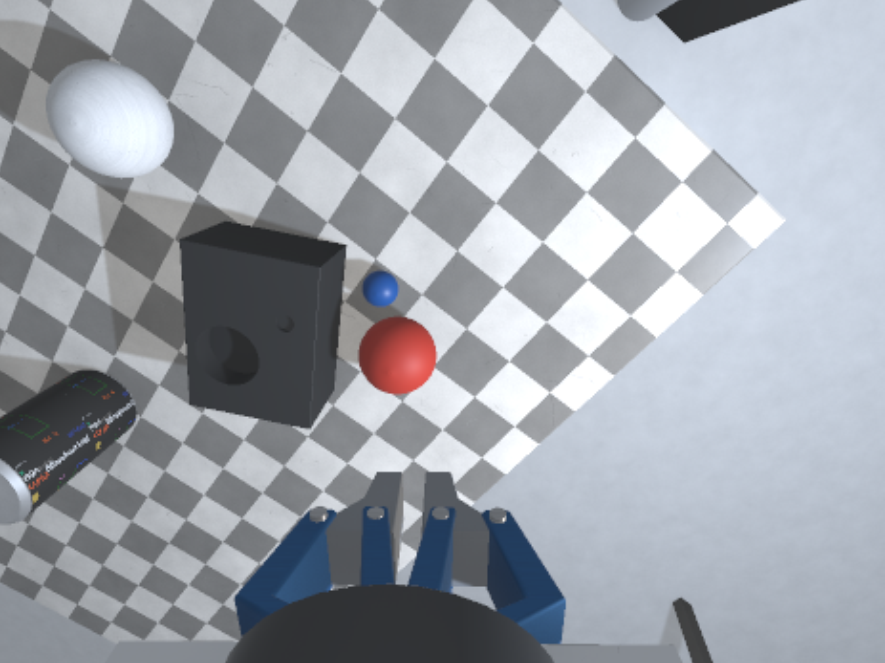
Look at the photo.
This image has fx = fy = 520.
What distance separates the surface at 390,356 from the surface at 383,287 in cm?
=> 5.0
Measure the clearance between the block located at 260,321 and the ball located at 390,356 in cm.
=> 2.4
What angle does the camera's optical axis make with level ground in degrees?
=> 66
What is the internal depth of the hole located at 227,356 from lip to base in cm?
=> 1.8
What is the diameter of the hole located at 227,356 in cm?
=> 4.5
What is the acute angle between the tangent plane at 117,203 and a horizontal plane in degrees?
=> 0
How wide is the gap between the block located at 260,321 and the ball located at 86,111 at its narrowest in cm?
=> 4.6
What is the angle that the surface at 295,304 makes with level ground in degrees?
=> 1
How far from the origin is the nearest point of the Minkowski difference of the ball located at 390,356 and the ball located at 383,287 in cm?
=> 0.8
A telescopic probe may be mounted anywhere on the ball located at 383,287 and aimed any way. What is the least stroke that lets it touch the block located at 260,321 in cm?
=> 1.8
